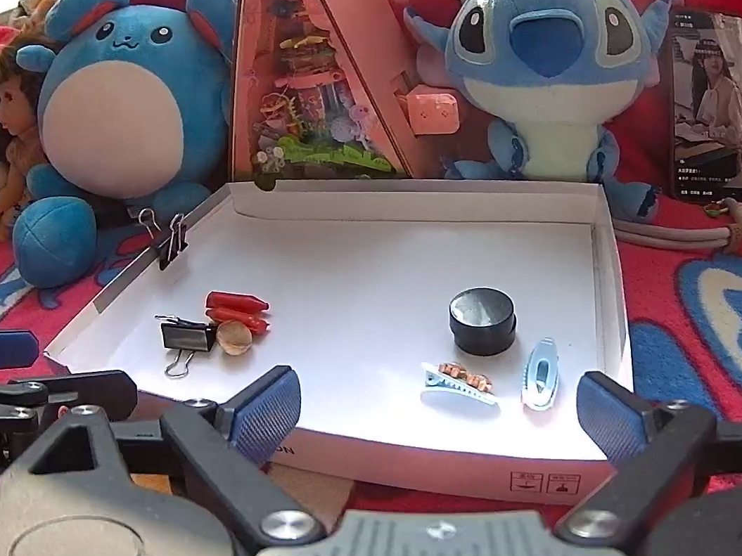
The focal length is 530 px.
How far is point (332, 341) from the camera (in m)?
0.284
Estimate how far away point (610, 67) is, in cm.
32.1
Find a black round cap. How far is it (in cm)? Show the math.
Position in the image: (482, 320)
Opposite edges: (482, 287), (482, 356)
Span in pixels = 356 − 287 = 69 px
True span ≈ 3.7 cm
Distance from the camera = focal length × true span ÷ span in pixels = 530 × 3.7 ÷ 69 = 28.4 cm
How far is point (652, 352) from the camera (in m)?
0.257
